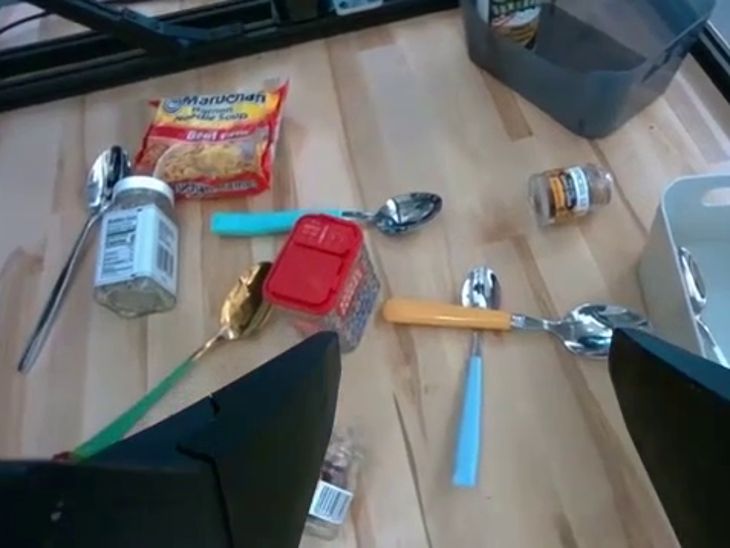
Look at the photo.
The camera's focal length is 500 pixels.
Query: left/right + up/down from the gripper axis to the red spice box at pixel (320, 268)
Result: Left: 8.5 cm and down: 5.0 cm.
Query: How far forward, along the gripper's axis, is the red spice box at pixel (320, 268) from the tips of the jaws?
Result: Roughly 19.5 cm.
